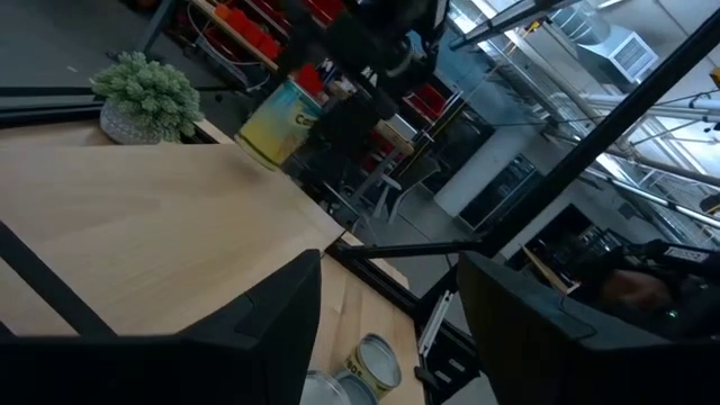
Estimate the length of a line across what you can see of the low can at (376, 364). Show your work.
Physical span ≈ 7.5 cm
Edges: (357, 346), (397, 384)
Apparent span = √((397 - 357)² + (384 - 346)²) = 55 px
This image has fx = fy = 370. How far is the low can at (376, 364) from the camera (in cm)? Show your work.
Depth = focal length × physical span / apparent span = 370 × 7.5 / 55 = 50.5 cm
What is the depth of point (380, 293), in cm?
83.0
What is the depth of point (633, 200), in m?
4.242
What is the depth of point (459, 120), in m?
4.234
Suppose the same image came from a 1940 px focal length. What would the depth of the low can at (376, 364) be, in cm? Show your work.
Depth = focal length × physical span / apparent span = 1940 × 7.5 / 55 = 264.5 cm
